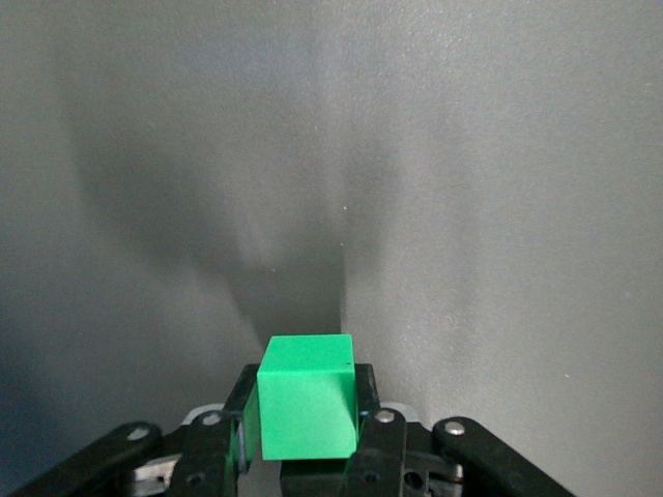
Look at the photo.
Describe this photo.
A black robotic gripper holds a bright green block in front of a plain grey surface with soft shadows on it.
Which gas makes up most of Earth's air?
Nitrogen
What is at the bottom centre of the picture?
It's a bright green block between the black gripper fingers.
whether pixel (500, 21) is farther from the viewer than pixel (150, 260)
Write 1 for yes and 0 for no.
0
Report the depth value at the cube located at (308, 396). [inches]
5.3 inches
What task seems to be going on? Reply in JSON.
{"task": "gripping a green block"}
